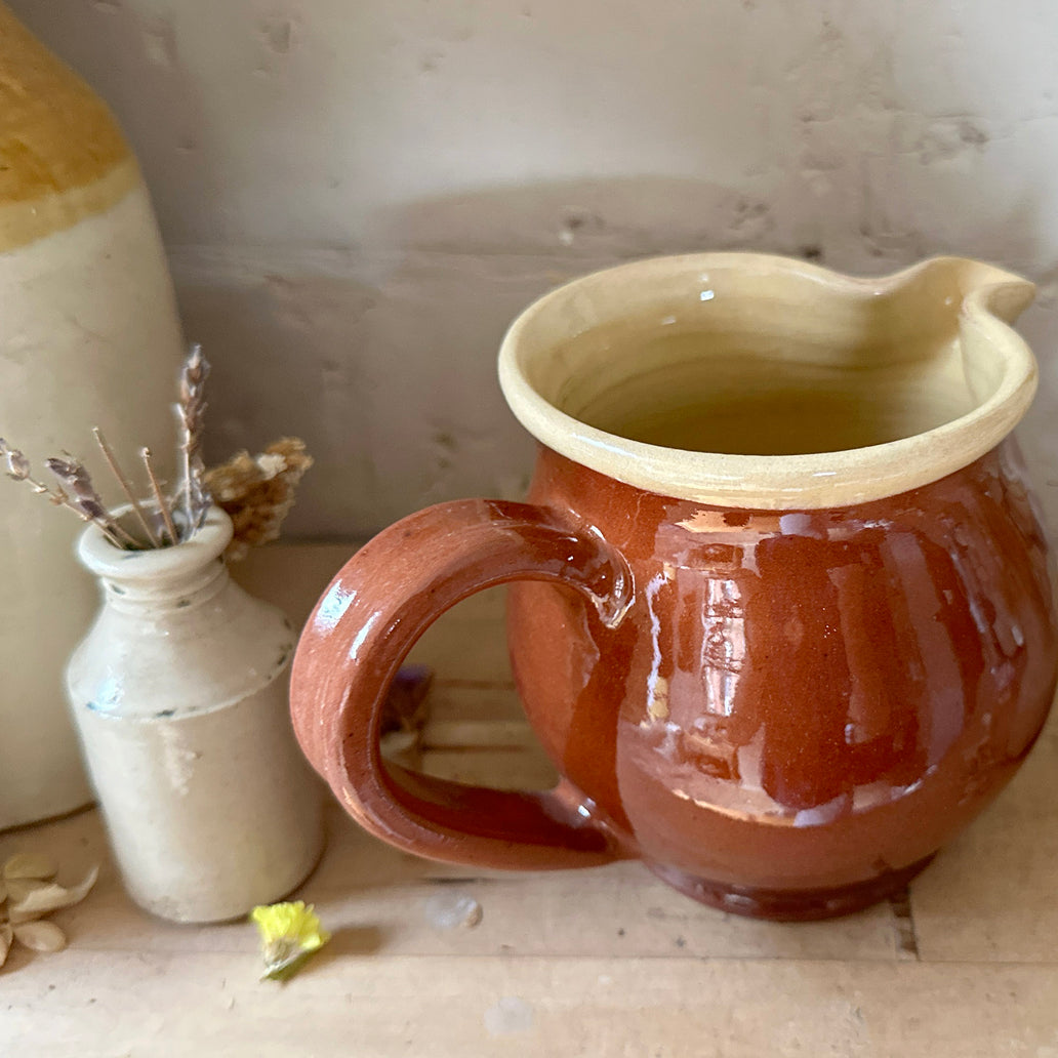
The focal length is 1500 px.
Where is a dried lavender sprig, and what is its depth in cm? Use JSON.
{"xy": [192, 438], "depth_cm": 36.3}
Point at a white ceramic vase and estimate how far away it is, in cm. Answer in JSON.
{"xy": [192, 732], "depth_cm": 37.0}
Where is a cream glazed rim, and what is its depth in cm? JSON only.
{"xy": [787, 470], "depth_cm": 31.6}
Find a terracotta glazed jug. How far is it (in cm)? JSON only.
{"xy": [730, 585], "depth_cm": 33.1}
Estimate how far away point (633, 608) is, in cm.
34.2
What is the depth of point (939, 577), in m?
0.339
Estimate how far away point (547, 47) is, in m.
0.443
